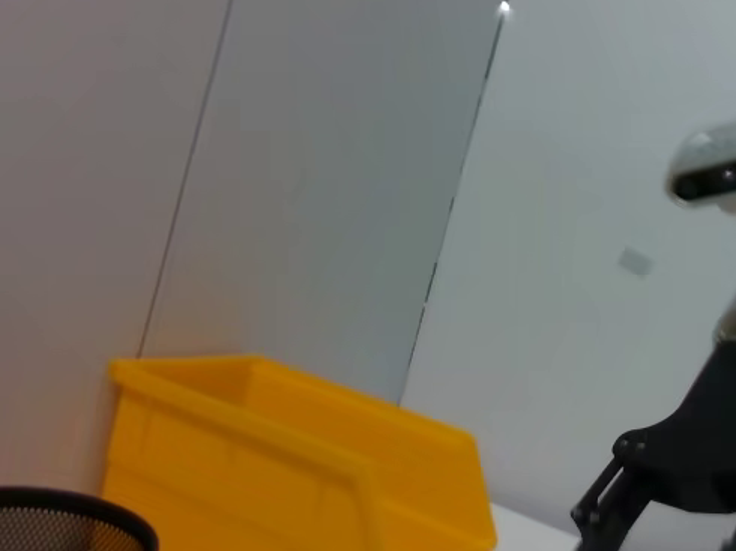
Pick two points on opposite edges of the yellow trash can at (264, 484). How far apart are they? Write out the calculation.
Physical span ≈ 22.7 cm
Edge pixels: (105, 484), (482, 484)
Span in the image = 482 - 105 = 377 px
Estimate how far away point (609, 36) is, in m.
0.900
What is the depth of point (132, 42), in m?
0.503
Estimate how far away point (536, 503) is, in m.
0.891
